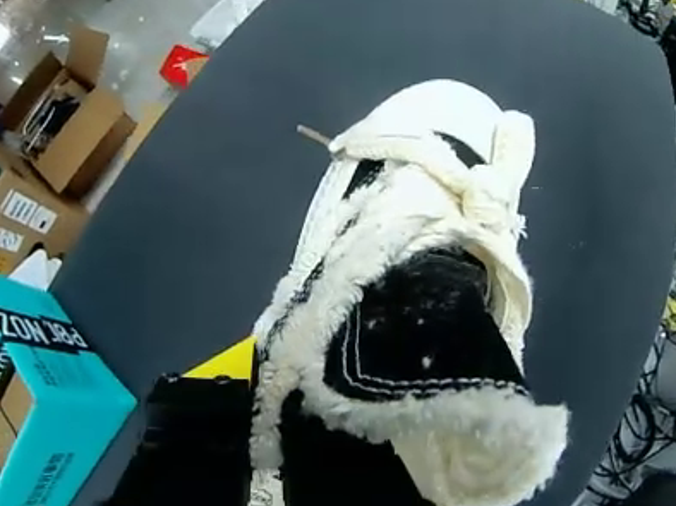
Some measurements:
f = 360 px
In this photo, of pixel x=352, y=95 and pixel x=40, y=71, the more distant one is pixel x=40, y=71.
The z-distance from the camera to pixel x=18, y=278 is 991 mm.
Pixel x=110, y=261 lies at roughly 396 mm from the camera.
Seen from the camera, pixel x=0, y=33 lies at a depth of 1624 mm.
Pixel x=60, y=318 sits 358 mm from the camera.
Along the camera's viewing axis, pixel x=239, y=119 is 422 mm out.
